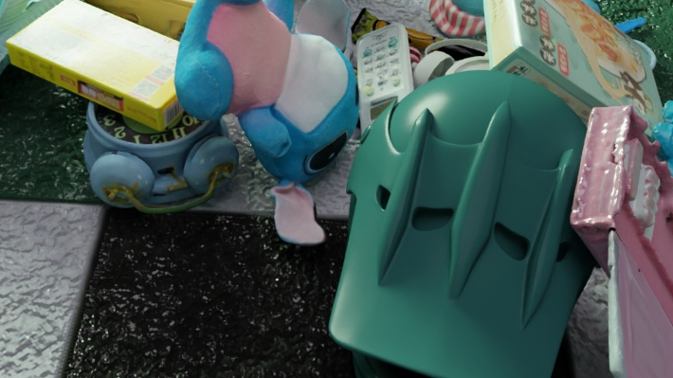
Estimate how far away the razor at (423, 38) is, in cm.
85.4
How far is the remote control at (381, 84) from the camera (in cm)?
77.2
